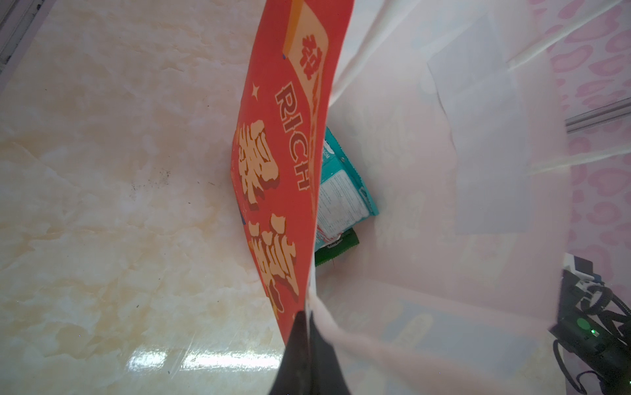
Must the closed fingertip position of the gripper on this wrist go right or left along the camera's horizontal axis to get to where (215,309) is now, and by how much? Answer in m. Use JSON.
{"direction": "left", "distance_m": 0.116}

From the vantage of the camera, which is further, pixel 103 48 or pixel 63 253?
pixel 103 48

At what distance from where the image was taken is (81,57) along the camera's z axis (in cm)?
26.7

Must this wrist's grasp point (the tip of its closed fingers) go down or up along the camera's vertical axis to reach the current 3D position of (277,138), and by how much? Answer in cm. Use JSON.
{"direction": "up", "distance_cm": 7.5}

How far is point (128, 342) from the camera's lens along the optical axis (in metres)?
0.243

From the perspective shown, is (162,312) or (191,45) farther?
(191,45)

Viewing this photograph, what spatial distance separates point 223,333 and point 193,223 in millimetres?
136

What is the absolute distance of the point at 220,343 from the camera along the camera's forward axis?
0.901ft

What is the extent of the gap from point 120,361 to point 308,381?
29.3 centimetres

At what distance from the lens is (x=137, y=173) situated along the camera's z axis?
0.270m

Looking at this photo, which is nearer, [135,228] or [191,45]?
[135,228]

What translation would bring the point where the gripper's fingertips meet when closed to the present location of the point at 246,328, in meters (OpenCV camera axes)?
(-0.079, 0.110, 0.194)

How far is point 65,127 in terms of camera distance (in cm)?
25.0

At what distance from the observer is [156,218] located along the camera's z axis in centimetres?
27.0

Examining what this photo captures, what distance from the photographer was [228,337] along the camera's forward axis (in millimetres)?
279

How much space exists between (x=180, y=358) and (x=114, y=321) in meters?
0.081

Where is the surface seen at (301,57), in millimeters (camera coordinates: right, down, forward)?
(-3, -47, 80)

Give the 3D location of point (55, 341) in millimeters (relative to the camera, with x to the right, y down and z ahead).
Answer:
(-255, 136, 221)

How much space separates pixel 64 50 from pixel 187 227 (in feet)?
0.795

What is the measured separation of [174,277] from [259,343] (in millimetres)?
134

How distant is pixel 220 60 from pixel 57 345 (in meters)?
0.370

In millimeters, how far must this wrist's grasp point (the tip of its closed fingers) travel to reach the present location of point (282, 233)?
38

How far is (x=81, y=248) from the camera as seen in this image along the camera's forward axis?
0.240 meters

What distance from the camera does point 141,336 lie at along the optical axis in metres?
0.247

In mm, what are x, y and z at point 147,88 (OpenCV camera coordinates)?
(-211, -132, 288)

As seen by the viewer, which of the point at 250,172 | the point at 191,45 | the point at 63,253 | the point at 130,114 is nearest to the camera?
the point at 250,172

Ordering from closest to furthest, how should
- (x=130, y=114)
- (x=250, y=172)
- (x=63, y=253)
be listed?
(x=250, y=172), (x=63, y=253), (x=130, y=114)
